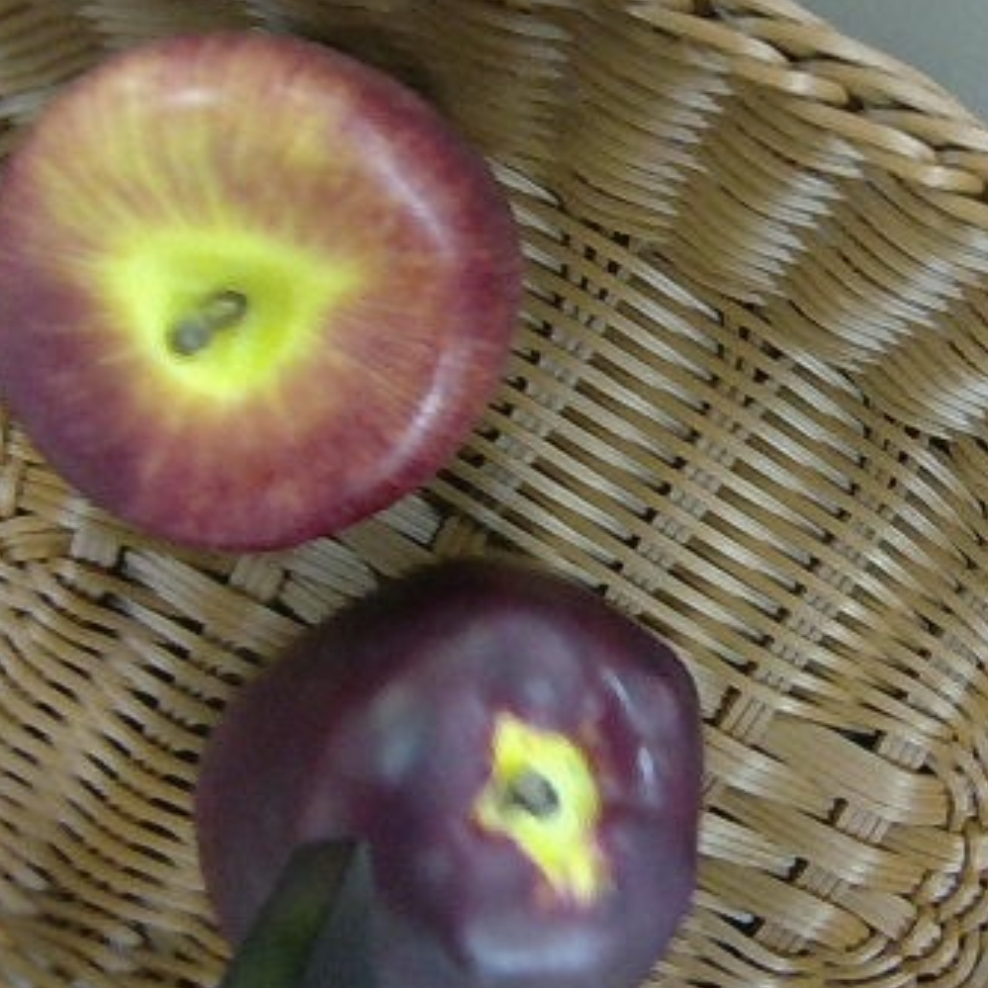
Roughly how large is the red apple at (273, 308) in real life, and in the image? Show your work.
Real size ≈ 7.0 cm
Opposite edges: (13, 152), (471, 427)
Size in pixels = √((471 - 13)² + (427 - 152)²) = 534 px
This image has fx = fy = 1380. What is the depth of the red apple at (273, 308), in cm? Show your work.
Depth = focal length · real size / size in pixels = 1380 · 7.0 / 534 = 18.1 cm
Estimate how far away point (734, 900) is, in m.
0.273
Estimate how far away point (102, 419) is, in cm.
18.4
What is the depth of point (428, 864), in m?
0.196
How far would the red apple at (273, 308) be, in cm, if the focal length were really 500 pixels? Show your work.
Depth = focal length · real size / size in pixels = 500 · 7.0 / 534 = 6.6 cm
